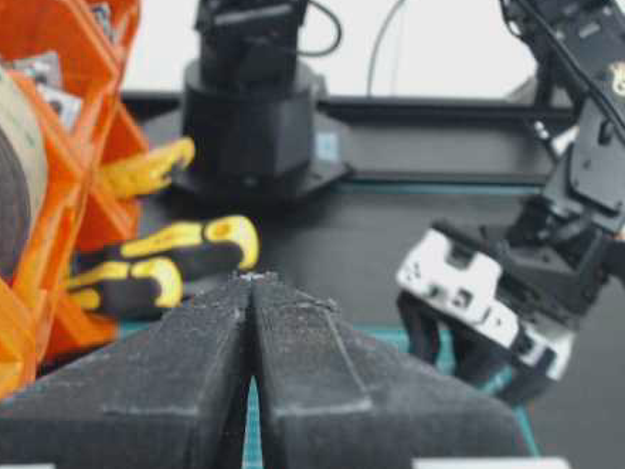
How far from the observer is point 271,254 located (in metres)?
0.72

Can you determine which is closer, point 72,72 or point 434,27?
point 72,72

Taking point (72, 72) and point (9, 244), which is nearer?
point (9, 244)

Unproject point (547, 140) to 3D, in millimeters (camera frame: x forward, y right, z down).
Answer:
(923, 237, -94)

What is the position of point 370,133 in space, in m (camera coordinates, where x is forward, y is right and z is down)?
(0.918, 0.059, -0.102)

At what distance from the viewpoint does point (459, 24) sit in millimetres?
1560

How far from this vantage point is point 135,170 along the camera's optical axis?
49.8cm

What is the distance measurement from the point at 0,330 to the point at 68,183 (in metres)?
0.10

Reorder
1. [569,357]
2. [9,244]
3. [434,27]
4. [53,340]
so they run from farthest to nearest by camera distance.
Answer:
[434,27], [569,357], [53,340], [9,244]

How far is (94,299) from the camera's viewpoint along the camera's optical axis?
1.298 feet

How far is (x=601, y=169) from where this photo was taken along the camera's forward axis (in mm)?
484

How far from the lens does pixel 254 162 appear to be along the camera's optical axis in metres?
0.77

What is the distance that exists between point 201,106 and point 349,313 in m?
0.22

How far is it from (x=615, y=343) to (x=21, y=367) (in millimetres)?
517

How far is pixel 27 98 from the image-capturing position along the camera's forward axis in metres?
0.32

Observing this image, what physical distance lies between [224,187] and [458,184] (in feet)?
0.71

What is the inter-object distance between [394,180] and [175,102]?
251 millimetres

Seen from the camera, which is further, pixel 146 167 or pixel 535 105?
pixel 535 105

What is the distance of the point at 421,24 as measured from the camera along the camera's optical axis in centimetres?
155.4

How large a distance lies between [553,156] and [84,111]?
2.007 ft

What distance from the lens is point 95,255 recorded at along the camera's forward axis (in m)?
0.42

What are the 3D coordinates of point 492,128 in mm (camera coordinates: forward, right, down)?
(946, 186, -110)

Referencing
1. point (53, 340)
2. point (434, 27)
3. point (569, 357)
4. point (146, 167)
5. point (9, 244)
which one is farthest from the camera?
point (434, 27)
